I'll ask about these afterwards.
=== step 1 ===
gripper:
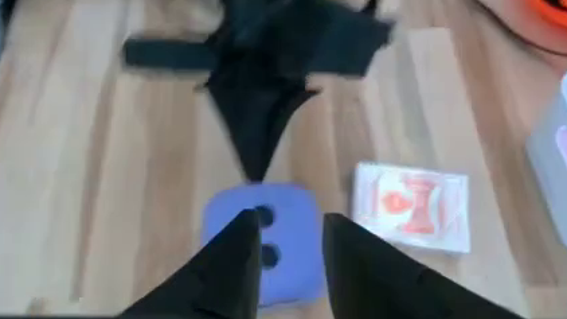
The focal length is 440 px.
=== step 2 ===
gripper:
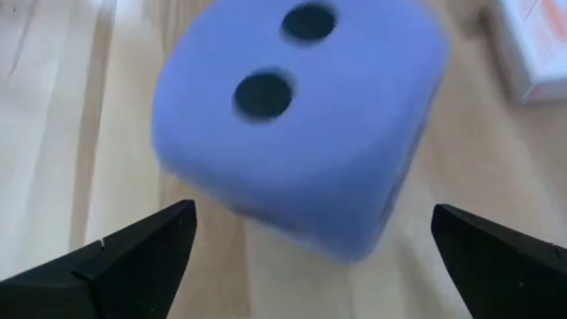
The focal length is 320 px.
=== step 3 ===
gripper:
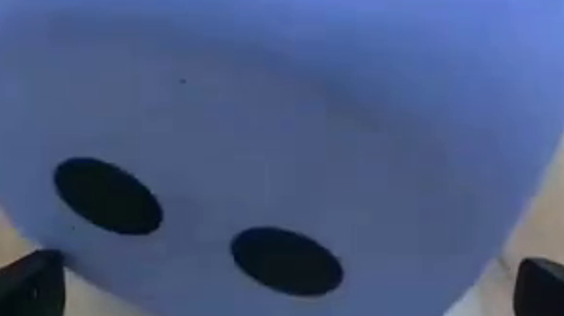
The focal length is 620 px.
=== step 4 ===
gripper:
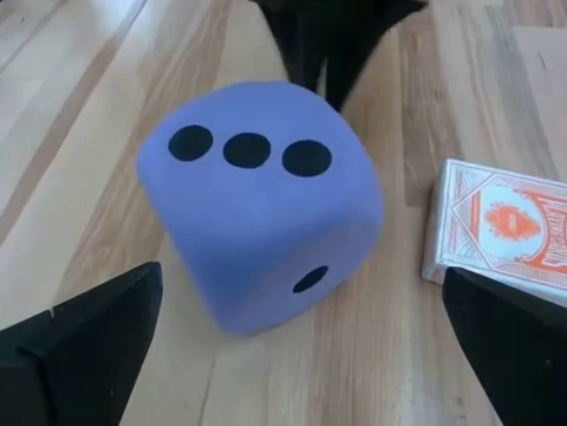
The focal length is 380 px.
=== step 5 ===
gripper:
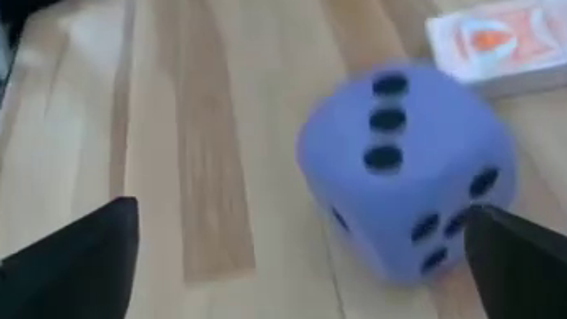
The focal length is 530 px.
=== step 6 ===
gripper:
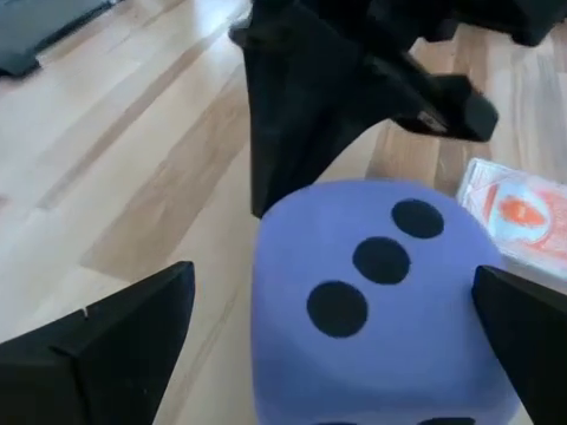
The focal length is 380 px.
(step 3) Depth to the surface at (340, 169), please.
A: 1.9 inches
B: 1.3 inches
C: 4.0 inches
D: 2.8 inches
D
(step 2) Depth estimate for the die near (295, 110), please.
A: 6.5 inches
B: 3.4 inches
B
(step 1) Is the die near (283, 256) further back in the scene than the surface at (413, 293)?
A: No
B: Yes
B
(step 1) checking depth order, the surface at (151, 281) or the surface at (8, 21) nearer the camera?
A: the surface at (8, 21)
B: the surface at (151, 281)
B
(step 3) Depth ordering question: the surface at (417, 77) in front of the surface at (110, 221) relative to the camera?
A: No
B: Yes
B
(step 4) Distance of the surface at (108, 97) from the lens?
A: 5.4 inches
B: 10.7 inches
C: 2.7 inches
B
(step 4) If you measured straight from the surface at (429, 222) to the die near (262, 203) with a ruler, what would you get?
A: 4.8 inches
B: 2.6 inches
A
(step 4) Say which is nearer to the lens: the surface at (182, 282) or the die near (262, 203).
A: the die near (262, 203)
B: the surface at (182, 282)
A
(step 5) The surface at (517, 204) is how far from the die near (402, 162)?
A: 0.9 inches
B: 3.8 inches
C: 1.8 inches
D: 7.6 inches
B
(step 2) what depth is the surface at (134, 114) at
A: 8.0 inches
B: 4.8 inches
A
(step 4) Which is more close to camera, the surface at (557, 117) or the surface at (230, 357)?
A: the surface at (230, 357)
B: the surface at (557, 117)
A
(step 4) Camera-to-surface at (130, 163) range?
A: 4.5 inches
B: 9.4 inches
B
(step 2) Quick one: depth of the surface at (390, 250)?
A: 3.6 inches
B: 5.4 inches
B
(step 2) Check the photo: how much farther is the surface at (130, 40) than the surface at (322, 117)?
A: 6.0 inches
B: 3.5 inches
A
